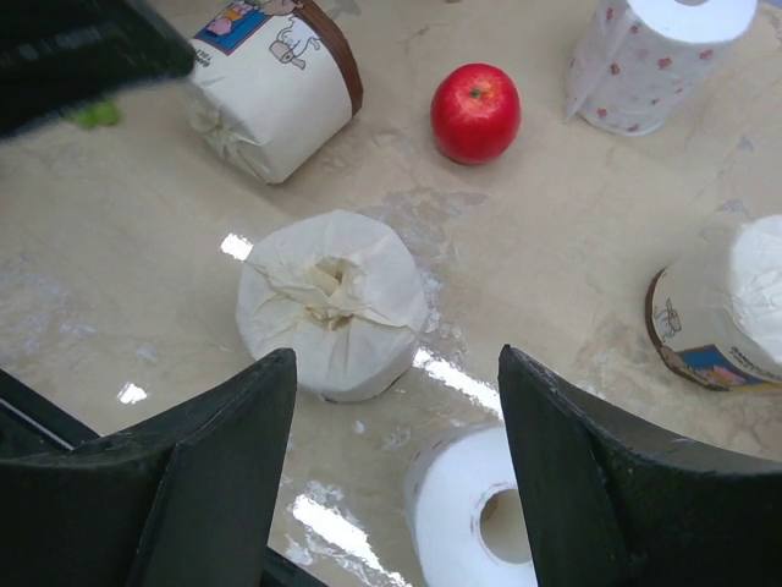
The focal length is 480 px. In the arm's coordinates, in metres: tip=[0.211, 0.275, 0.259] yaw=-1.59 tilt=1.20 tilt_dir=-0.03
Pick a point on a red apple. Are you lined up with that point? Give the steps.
Red apple: at (477, 104)
Spot straight below the gripper: (391, 420)
Error right in the picture ≈ 0.065 m
Error up in the picture ≈ 0.236 m
Picture right, in the arm's axes = (cos(yaw), sin(yaw)) = (cos(-1.59), sin(-1.59)) = (-0.019, -1.000)
Picture up, in the arm's axes = (-sin(yaw), cos(yaw)) = (1.000, -0.019)
Move = error right * picture right + error up * picture up = 0.065 * (-0.019, -1.000) + 0.236 * (1.000, -0.019) = (0.235, -0.069) m
Goal = tip + move = (0.211, 0.275) + (0.235, -0.069) = (0.446, 0.206) m
Length of the move = sqrt(0.235^2 + (-0.069)^2) = 0.245 m
Lined up (within 0.02 m)? 0.245 >= 0.02, so no
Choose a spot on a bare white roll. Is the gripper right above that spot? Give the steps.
Bare white roll: at (462, 502)
Spot straight below the gripper: (391, 420)
Error right in the picture ≈ 0.037 m
Error up in the picture ≈ -0.052 m
Picture right, in the arm's axes = (cos(yaw), sin(yaw)) = (cos(-1.59), sin(-1.59)) = (-0.019, -1.000)
Picture up, in the arm's axes = (-sin(yaw), cos(yaw)) = (1.000, -0.019)
Move = error right * picture right + error up * picture up = 0.037 * (-0.019, -1.000) + (-0.052) * (1.000, -0.019) = (-0.053, -0.036) m
Goal = tip + move = (0.211, 0.275) + (-0.053, -0.036) = (0.158, 0.239) m
Length of the move = sqrt((-0.053)^2 + (-0.036)^2) = 0.064 m
Lined up (within 0.02 m)? 0.064 >= 0.02, so no
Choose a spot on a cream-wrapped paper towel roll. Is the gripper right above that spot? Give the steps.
Cream-wrapped paper towel roll: at (330, 286)
Spot straight below the gripper: (391, 420)
Error right in the picture ≈ -0.037 m
Error up in the picture ≈ 0.066 m
Picture right, in the arm's axes = (cos(yaw), sin(yaw)) = (cos(-1.59), sin(-1.59)) = (-0.019, -1.000)
Picture up, in the arm's axes = (-sin(yaw), cos(yaw)) = (1.000, -0.019)
Move = error right * picture right + error up * picture up = -0.037 * (-0.019, -1.000) + 0.066 * (1.000, -0.019) = (0.067, 0.036) m
Goal = tip + move = (0.211, 0.275) + (0.067, 0.036) = (0.278, 0.311) m
Length of the move = sqrt(0.067^2 + 0.036^2) = 0.076 m
Lined up (within 0.02 m)? 0.076 >= 0.02, so no
